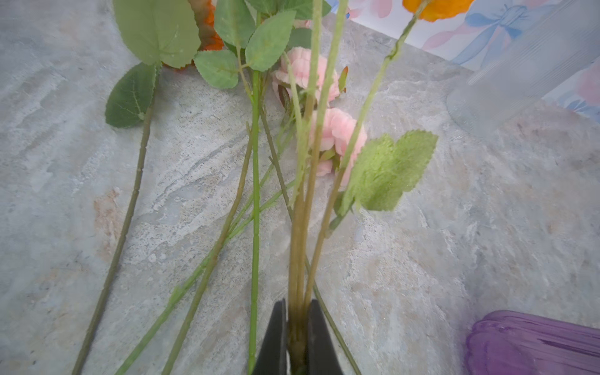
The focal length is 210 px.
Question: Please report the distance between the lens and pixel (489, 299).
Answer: 23.3 centimeters

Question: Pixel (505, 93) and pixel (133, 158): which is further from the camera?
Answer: pixel (505, 93)

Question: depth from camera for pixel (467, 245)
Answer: 25.2 centimeters

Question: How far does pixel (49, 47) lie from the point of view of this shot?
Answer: 21.7 centimeters

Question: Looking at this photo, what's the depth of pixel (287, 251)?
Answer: 19.9 centimeters

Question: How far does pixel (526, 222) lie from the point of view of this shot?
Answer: 29.2 centimeters

